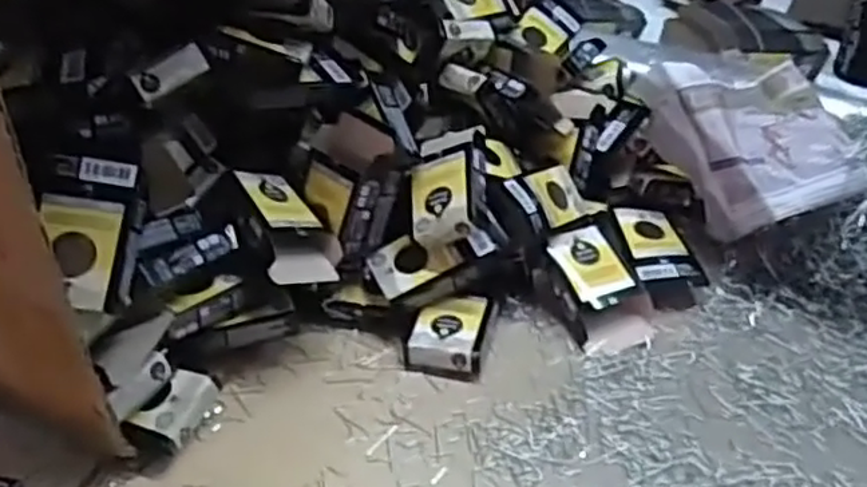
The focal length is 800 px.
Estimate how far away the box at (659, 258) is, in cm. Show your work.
Edge pixels: (630, 207), (685, 309)
Actual size ≈ 9.4 cm
Size in pixels = √((685 - 630)² + (309 - 207)²) = 116 px
Depth = focal length × actual size / size in pixels = 800 × 9.4 / 116 = 64.8 cm
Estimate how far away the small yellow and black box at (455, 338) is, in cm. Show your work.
Edge pixels: (403, 343), (486, 343)
Actual size ≈ 6.0 cm
Size in pixels = 486 - 403 = 83 px
Depth = focal length × actual size / size in pixels = 800 × 6.0 / 83 = 57.8 cm
